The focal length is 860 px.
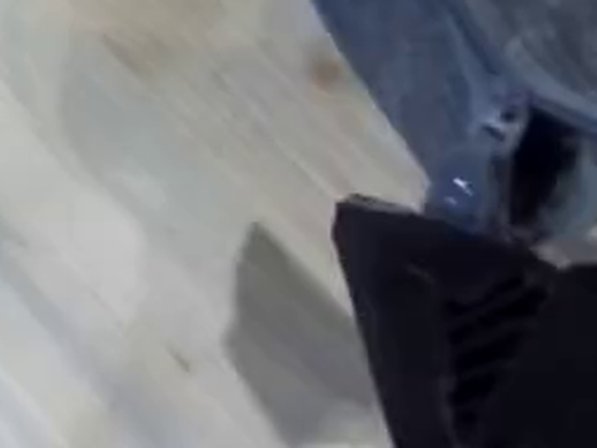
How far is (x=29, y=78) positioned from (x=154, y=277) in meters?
0.110

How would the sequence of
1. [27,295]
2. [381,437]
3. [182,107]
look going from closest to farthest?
[381,437] < [182,107] < [27,295]

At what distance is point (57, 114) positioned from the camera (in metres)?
0.372

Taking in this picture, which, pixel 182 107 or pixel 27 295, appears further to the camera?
pixel 27 295

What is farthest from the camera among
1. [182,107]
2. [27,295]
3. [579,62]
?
[27,295]

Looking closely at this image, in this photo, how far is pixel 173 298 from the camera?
1.166ft

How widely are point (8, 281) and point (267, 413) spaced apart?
0.133m

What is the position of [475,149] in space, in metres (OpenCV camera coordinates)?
(0.046, -0.020, 0.245)

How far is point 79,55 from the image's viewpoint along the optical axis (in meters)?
0.368

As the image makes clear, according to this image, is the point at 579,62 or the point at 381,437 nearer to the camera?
the point at 579,62

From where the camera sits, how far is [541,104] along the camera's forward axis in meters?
0.237

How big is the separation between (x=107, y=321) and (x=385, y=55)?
171mm

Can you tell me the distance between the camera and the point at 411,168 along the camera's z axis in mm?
324

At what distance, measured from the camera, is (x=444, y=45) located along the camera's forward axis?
247 millimetres

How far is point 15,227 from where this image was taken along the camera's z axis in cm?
38.1

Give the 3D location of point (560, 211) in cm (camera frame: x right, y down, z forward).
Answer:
(7.7, -0.5, 27.9)

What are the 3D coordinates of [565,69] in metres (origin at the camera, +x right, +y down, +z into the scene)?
(0.067, -0.040, 0.237)

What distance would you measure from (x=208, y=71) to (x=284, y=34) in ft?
0.114

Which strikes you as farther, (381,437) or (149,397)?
(149,397)

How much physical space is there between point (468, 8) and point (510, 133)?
1.36 inches

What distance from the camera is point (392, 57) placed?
271 millimetres

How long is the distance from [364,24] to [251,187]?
0.295 ft

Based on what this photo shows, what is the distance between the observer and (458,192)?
259 millimetres
